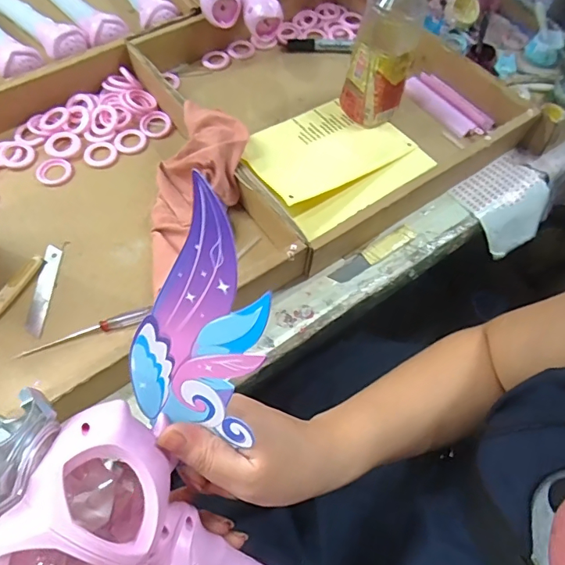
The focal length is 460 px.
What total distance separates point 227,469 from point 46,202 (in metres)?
0.390

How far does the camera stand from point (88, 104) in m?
0.559

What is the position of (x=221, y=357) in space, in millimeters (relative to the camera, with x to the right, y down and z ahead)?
(-30, 37, 229)

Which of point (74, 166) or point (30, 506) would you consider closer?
point (30, 506)

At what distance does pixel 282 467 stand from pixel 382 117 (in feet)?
1.490

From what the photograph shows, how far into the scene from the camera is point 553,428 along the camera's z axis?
25.1 cm

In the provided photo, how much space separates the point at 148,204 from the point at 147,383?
0.976 feet

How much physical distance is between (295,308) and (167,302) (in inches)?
9.98

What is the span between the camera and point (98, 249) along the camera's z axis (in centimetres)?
48.3

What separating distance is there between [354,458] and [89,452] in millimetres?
167

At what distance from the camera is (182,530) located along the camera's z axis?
0.250 metres

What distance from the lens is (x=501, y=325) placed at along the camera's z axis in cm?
37.8

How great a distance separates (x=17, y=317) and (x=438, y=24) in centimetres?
67.3

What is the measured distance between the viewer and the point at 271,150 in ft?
1.741

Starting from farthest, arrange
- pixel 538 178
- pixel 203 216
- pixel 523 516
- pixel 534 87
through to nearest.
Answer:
pixel 534 87 > pixel 538 178 > pixel 523 516 > pixel 203 216

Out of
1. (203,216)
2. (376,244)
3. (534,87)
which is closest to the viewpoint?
(203,216)

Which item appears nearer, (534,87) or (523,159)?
(523,159)

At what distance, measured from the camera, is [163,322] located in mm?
229

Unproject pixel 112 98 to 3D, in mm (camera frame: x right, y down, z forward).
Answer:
(-209, -225, 559)

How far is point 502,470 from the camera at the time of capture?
28.0 centimetres

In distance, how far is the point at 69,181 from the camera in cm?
51.9

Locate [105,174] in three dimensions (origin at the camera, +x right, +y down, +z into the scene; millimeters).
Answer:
(-203, -124, 527)

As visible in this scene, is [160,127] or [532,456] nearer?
[532,456]
